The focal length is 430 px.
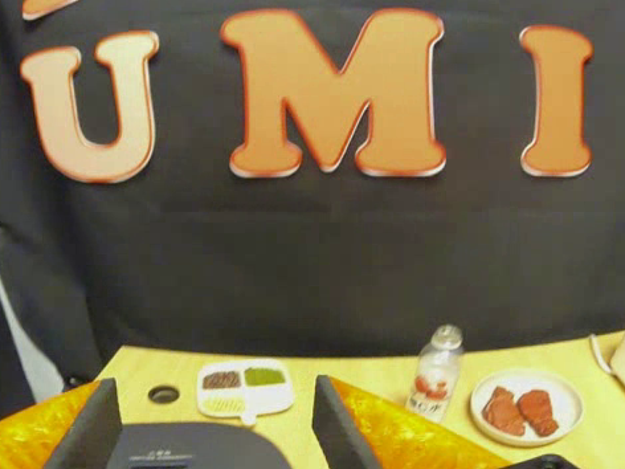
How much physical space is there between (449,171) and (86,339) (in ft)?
3.433

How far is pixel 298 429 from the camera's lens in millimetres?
590

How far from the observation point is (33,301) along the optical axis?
95.7 cm

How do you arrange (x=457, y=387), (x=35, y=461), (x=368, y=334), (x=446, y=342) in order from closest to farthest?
1. (x=35, y=461)
2. (x=446, y=342)
3. (x=457, y=387)
4. (x=368, y=334)

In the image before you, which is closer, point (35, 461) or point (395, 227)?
point (35, 461)

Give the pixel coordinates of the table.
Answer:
(616, 456)

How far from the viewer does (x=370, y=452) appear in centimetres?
10.1

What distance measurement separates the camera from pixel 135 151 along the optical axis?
2.399 feet

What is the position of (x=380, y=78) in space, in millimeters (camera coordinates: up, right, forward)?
(273, 118, 625)

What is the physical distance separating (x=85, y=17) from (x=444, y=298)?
92.2cm

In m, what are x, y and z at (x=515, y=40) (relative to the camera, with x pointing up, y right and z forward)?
(0.349, 0.362, 0.582)

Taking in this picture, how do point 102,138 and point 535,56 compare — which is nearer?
point 535,56

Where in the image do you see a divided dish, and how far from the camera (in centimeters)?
(242,386), 67.0 centimeters

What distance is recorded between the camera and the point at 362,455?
0.100 meters

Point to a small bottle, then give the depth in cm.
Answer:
[437, 370], 51.5 cm

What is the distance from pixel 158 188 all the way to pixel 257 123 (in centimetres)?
24.4

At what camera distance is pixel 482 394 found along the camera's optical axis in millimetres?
605

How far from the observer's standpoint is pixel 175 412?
2.026ft

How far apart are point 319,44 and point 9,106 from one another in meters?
0.727

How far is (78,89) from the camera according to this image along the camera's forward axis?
0.703 metres
